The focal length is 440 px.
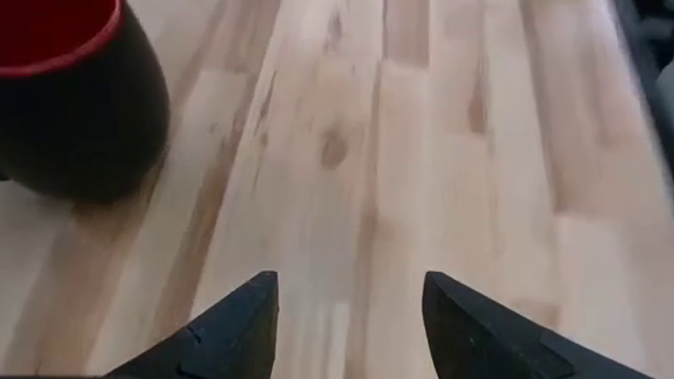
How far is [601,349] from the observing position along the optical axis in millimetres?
259

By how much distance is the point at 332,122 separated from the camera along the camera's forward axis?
0.326 meters

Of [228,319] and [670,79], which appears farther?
[670,79]

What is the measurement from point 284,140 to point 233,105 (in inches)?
1.94

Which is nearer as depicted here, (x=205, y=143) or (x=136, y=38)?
(x=136, y=38)

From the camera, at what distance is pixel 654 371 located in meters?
0.256

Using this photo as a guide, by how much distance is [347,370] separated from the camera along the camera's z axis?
232 millimetres

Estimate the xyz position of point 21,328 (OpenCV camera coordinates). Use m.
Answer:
(-0.167, 0.073, 0.219)

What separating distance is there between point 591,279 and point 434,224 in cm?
10.5

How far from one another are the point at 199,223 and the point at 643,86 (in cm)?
39.0

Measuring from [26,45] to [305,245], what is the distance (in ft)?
0.630

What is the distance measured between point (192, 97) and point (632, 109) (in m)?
0.357

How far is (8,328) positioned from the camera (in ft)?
0.716

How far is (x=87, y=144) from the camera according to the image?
0.217 metres

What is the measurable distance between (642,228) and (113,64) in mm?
346

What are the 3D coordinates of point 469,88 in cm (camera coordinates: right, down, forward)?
(10.7, -8.1, 36.7)

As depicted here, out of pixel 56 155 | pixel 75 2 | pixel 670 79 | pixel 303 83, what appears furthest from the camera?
pixel 670 79

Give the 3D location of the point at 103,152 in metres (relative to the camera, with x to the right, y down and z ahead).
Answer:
(-0.123, -0.019, 0.226)

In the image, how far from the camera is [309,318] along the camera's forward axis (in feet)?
0.803

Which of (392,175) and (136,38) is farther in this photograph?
(392,175)

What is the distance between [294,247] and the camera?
0.267 meters

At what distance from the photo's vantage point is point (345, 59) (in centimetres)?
36.6

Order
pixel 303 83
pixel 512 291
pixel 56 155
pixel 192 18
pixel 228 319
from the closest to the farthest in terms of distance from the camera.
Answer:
1. pixel 228 319
2. pixel 56 155
3. pixel 512 291
4. pixel 303 83
5. pixel 192 18
